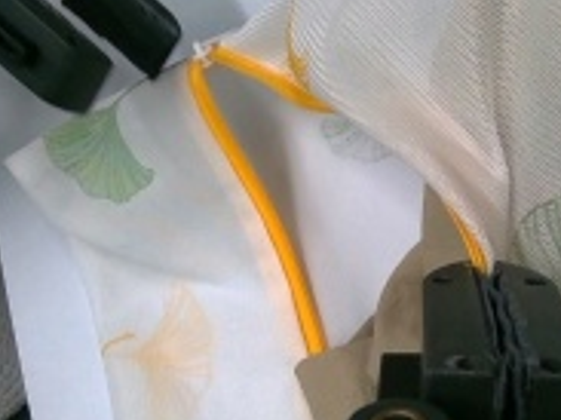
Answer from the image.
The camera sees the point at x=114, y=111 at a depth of 30.2 cm.
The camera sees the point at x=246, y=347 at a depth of 22.9 cm.
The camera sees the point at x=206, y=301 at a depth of 24.6 cm.
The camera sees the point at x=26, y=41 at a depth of 22.1 cm.
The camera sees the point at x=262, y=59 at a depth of 23.2 cm.
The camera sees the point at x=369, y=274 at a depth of 22.2 cm.
